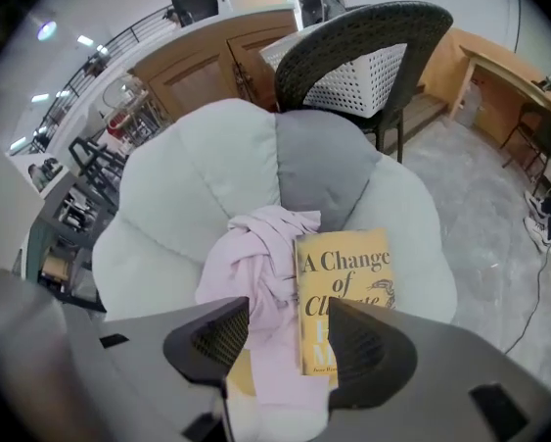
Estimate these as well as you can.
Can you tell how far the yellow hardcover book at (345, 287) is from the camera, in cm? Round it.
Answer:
The yellow hardcover book at (345, 287) appears at a camera distance of 22 cm.
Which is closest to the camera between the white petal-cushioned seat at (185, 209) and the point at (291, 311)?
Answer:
Of the white petal-cushioned seat at (185, 209) and the point at (291, 311), the camera is closer to the point at (291, 311).
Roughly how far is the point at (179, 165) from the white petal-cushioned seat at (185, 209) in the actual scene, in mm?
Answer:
The white petal-cushioned seat at (185, 209) lies at a distance from the point at (179, 165) of about 101 mm.
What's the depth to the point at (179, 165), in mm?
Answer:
The range from the camera to the point at (179, 165) is 294 mm.
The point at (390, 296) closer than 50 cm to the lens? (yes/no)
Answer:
yes
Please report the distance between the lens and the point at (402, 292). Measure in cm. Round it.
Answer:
The camera is separated from the point at (402, 292) by 20 cm.
